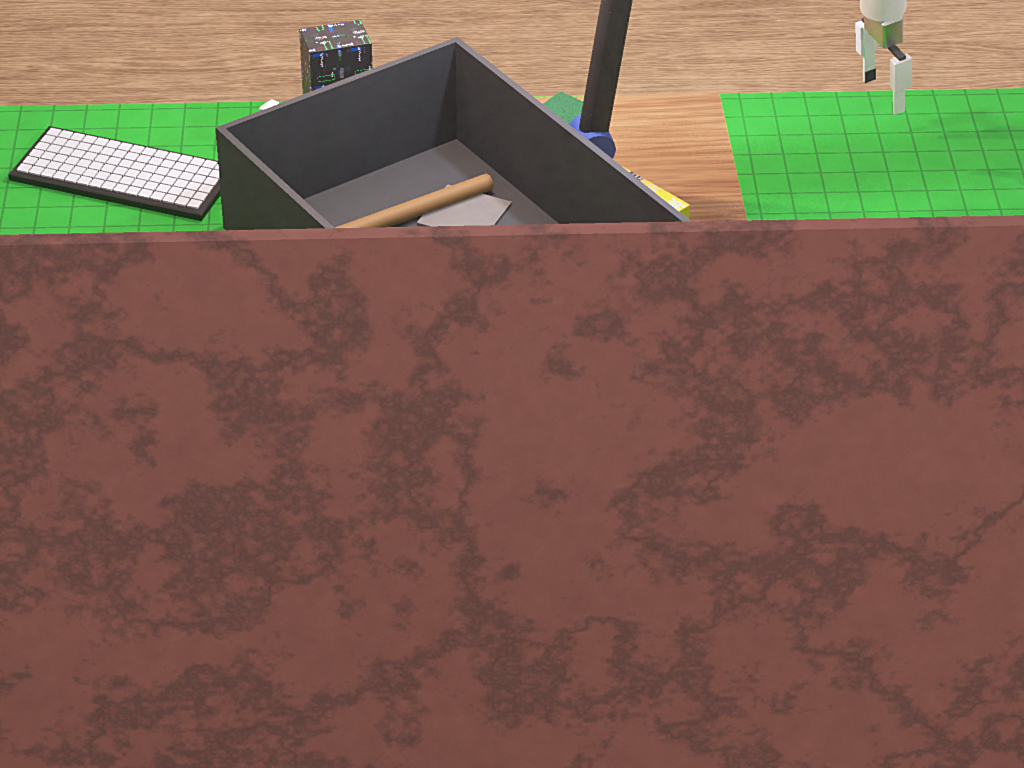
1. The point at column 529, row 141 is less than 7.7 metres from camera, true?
Yes
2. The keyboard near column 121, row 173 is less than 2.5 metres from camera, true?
No
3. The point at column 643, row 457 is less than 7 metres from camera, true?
Yes
